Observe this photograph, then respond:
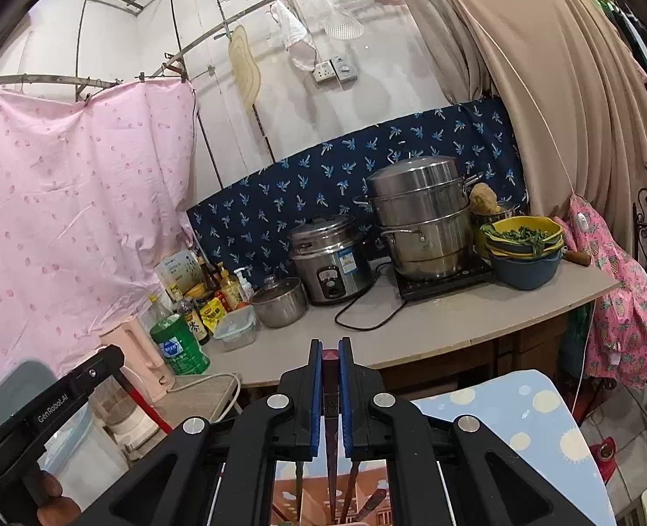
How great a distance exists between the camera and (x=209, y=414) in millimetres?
499

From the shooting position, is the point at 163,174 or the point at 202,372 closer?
the point at 202,372

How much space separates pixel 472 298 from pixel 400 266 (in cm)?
22.7

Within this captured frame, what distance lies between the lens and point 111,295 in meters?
0.681

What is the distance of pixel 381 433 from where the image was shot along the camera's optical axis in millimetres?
63

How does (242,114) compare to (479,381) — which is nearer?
(479,381)

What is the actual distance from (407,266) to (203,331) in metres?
0.759

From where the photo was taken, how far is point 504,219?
68.4 cm

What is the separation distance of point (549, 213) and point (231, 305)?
130.5 centimetres

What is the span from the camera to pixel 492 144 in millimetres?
792

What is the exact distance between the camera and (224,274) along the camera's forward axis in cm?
103.4

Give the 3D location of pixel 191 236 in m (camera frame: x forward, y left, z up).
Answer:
(1.183, 0.628, 0.131)

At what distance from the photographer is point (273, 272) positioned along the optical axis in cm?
124.4

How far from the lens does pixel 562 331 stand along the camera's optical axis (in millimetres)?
569

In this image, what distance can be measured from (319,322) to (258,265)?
0.543m

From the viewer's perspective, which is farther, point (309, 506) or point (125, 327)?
point (125, 327)

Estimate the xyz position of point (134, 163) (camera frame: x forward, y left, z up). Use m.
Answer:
(0.827, 0.743, 0.403)

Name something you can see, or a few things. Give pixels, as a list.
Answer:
- dark maroon chopstick [330, 464]
